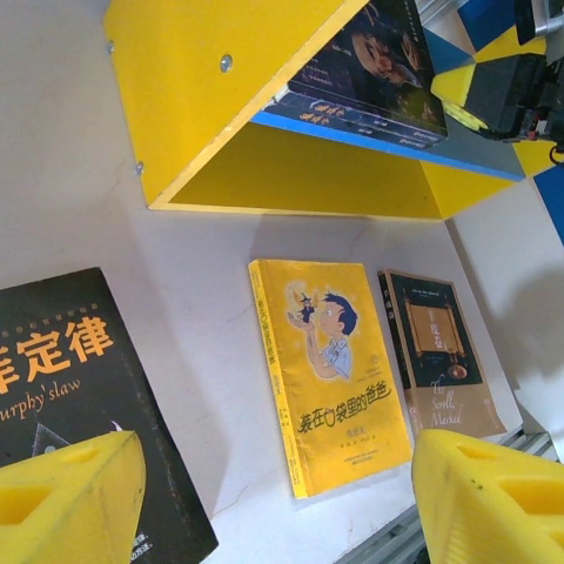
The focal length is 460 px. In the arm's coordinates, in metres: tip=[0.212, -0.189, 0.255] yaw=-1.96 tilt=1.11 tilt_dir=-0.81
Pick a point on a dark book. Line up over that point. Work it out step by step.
Dark book: at (13, 375)
Going straight down, the gripper lands at: (5, 506)
Gap right in the picture ≈ -0.017 m
Gap up in the picture ≈ 0.069 m
Picture right, in the arm's axes = (cos(yaw), sin(yaw)) = (cos(-1.96), sin(-1.96)) = (-0.379, -0.925)
Picture up, in the arm's axes = (-sin(yaw), cos(yaw)) = (0.925, -0.379)
Move = gap right × picture right + gap up × picture up = -0.017 × (-0.379, -0.925) + 0.069 × (0.925, -0.379) = (0.070, -0.010) m
Goal = tip + move = (0.212, -0.189) + (0.070, -0.010) = (0.282, -0.199) m
Length of the move = √(0.070² + (-0.010)²) = 0.071 m
Lined up before the move (within 0.02 m)? 0.071 ≥ 0.02, so no
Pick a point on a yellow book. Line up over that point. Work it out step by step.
Yellow book: at (334, 388)
Going straight down, the gripper lands at: (5, 506)
Gap right in the picture ≈ 0.249 m
Gap up in the picture ≈ 0.107 m
Picture right, in the arm's axes = (cos(yaw), sin(yaw)) = (cos(-1.96), sin(-1.96)) = (-0.379, -0.925)
Picture up, in the arm's axes = (-sin(yaw), cos(yaw)) = (0.925, -0.379)
Move = gap right × picture right + gap up × picture up = 0.249 × (-0.379, -0.925) + 0.107 × (0.925, -0.379) = (0.005, -0.271) m
Goal = tip + move = (0.212, -0.189) + (0.005, -0.271) = (0.217, -0.460) m
Length of the move = √(0.005² + (-0.271)²) = 0.271 m
Lined up before the move (within 0.02 m)? 0.271 ≥ 0.02, so no
